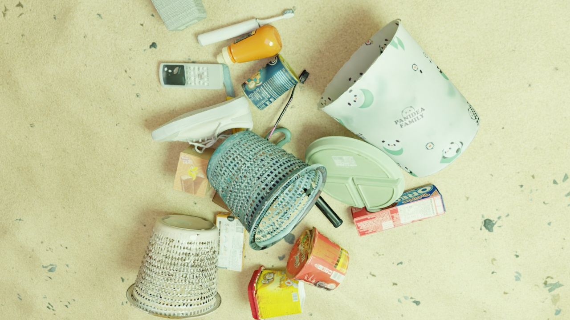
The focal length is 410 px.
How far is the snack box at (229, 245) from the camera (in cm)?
105.1
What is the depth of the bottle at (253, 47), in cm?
89.9
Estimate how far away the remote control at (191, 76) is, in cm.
94.1
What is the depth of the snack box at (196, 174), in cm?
96.8
